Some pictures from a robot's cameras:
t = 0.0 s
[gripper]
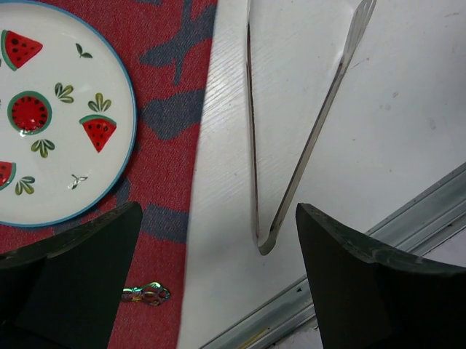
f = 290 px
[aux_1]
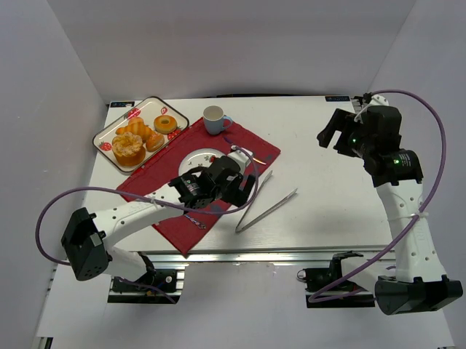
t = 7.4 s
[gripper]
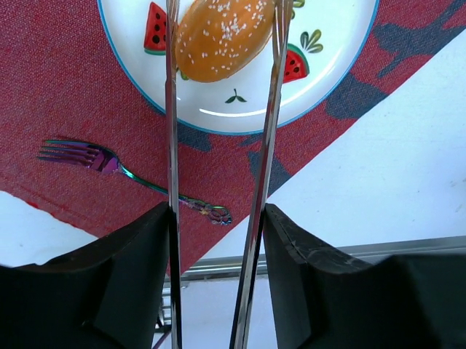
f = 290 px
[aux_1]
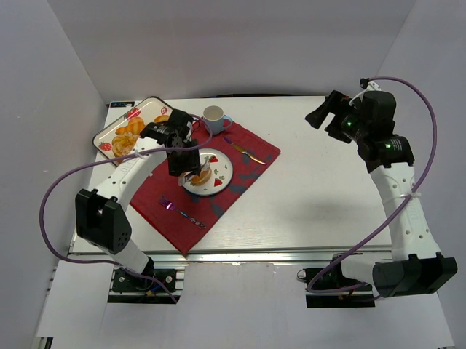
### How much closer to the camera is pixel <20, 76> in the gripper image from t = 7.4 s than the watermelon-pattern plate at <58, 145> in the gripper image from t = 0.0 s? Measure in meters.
0.056 m

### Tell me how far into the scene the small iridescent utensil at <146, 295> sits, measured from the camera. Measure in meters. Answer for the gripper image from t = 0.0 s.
0.294 m

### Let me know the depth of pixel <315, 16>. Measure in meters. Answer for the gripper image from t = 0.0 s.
0.291 m

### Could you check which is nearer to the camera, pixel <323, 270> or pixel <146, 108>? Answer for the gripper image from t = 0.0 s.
Pixel <323, 270>

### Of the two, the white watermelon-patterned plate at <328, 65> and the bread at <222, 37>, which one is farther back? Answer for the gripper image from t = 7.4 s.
The white watermelon-patterned plate

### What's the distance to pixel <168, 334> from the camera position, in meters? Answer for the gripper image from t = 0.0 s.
0.299 m

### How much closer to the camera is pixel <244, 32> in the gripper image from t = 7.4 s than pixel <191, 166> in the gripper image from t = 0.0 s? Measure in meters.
0.101 m

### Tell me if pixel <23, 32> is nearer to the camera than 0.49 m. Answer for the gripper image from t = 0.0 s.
Yes

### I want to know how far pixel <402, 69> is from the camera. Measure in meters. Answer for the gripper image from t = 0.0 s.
0.300 m

